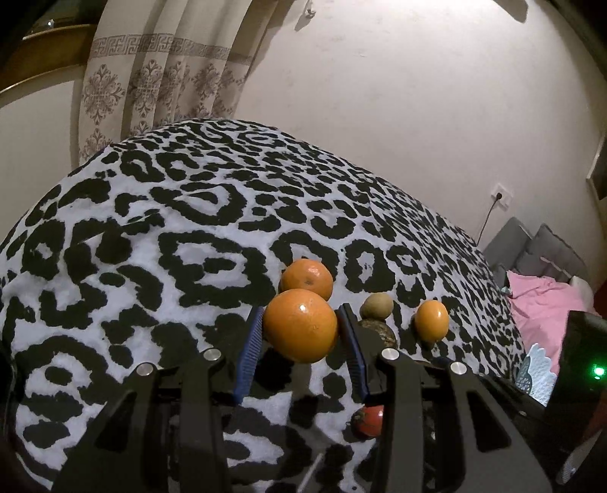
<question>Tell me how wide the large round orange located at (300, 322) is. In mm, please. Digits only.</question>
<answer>39</answer>
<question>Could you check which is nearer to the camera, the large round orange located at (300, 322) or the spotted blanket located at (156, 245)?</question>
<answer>large round orange</answer>
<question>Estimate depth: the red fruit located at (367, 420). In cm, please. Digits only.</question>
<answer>11.6</answer>
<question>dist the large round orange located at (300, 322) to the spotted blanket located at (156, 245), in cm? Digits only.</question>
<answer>13.0</answer>
